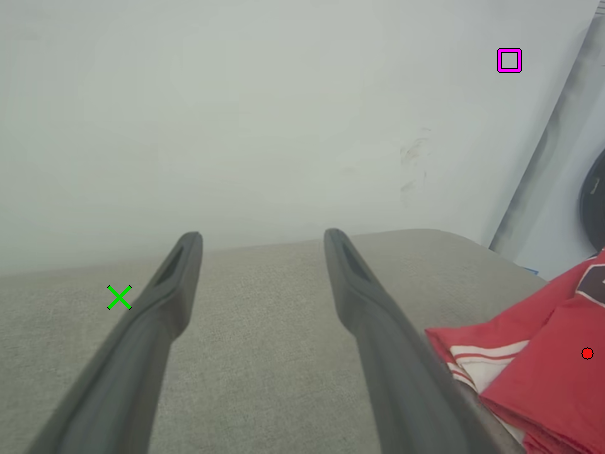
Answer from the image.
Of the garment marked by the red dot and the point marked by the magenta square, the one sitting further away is the point marked by the magenta square.
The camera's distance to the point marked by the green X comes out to 312 mm.
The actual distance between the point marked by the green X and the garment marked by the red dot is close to 431 mm.
